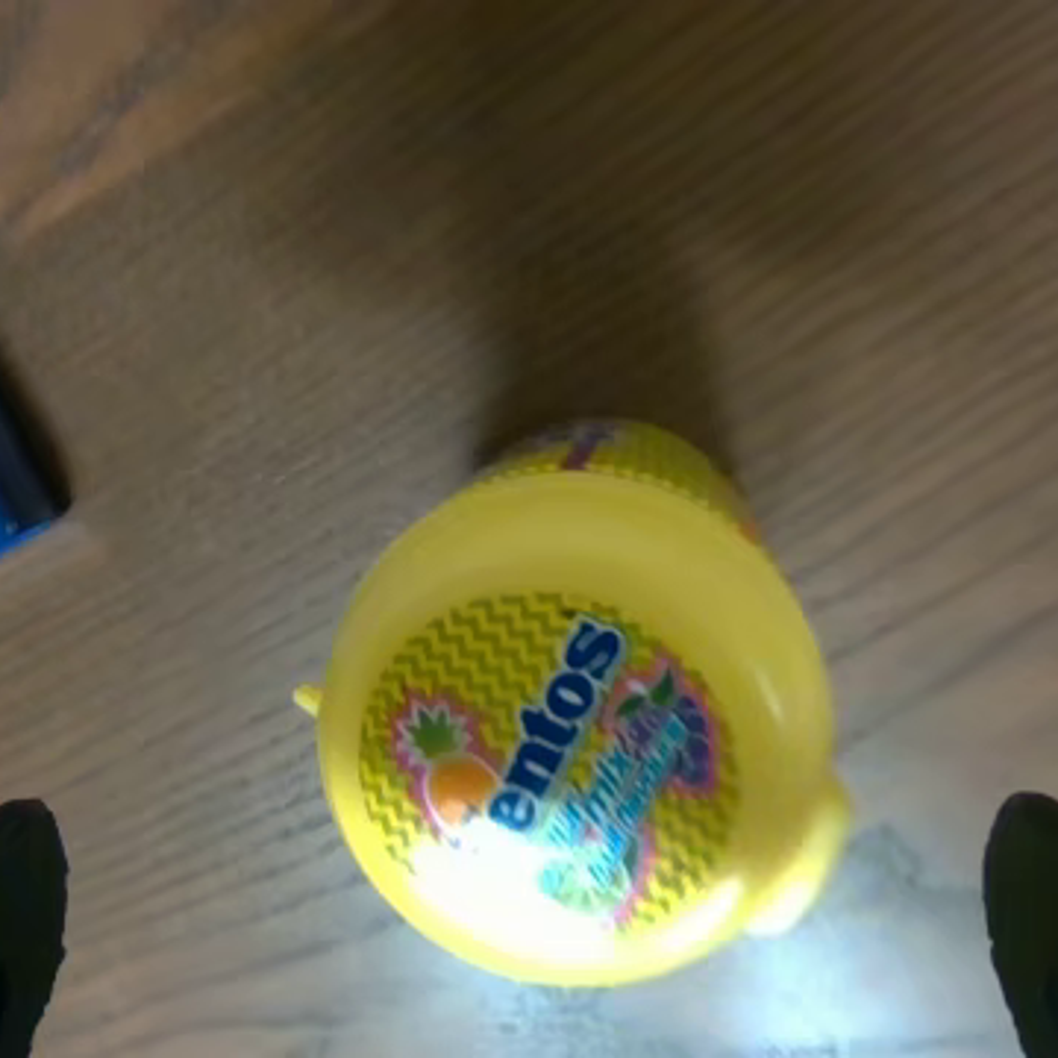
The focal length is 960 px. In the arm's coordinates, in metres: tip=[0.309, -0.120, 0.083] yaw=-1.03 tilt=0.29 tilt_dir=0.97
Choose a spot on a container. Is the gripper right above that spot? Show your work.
Container: pixel (574, 700)
Where the gripper would land: (510, 872)
Gap right in the picture: about 0.006 m
Gap up in the picture: about 0.017 m
Picture right, in the arm's axes = (cos(yaw), sin(yaw)) = (cos(-1.03), sin(-1.03)) = (0.515, -0.857)
Picture up, in the arm's axes = (-sin(yaw), cos(yaw)) = (0.857, 0.515)
Move = gap right * picture right + gap up * picture up = 0.006 * (0.515, -0.857) + 0.017 * (0.857, 0.515) = (0.018, 0.004) m
New position = tip + move = (0.309, -0.120) + (0.018, 0.004) = (0.327, -0.116) m
Distance to move = sqrt(0.018^2 + 0.004^2) = 0.018 m
Lined up (within 0.02 m)? 0.018 < 0.02, so yes
